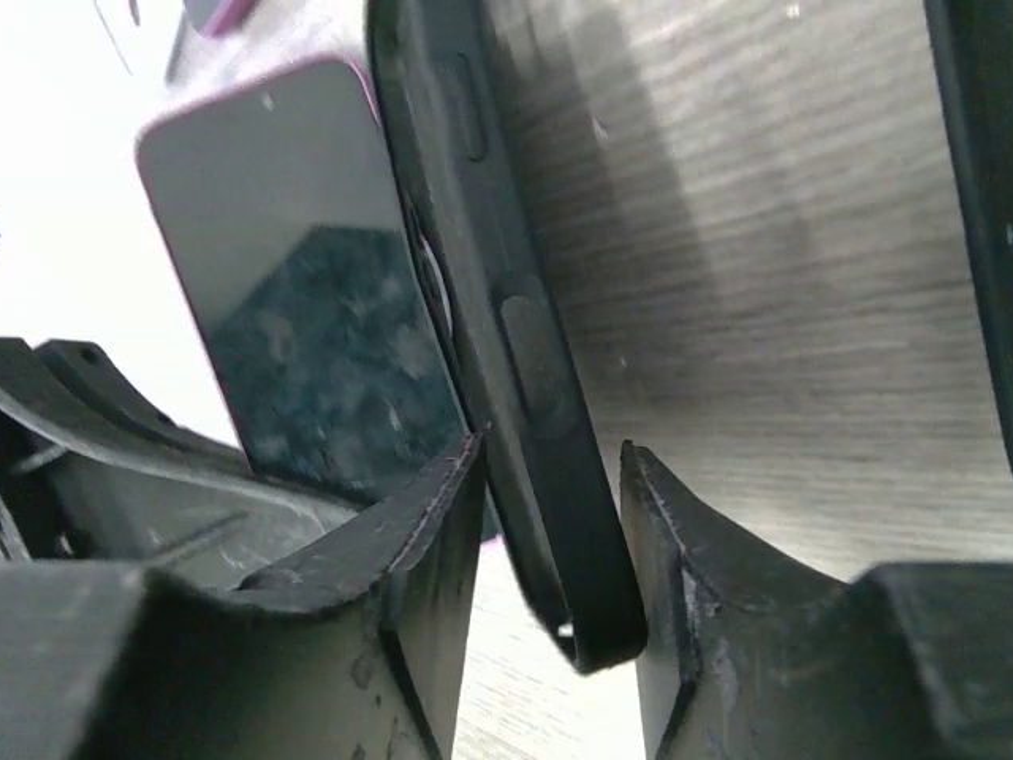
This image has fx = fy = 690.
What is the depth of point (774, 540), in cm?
14.6
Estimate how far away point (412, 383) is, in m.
0.19
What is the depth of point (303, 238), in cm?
19.0
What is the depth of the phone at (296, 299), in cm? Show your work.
True span ≈ 6.7 cm
Edges: (202, 334), (423, 252)
Span in pixels = √((423 − 202)² + (334 − 252)²) = 236 px
Depth = focal length × true span / span in pixels = 690 × 6.7 / 236 = 19.6 cm
